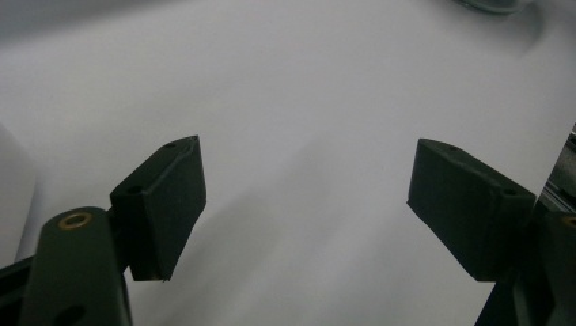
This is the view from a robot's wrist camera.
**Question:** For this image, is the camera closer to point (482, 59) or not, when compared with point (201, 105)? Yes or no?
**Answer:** no

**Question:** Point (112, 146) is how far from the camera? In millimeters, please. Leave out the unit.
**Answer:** 133

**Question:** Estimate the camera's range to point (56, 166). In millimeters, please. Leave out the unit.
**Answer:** 122

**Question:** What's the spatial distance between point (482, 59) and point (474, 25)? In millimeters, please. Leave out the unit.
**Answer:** 51

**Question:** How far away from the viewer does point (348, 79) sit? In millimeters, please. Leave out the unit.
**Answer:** 197

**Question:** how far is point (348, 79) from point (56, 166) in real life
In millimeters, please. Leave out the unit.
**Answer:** 167

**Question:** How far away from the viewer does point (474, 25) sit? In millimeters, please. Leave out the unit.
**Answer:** 281

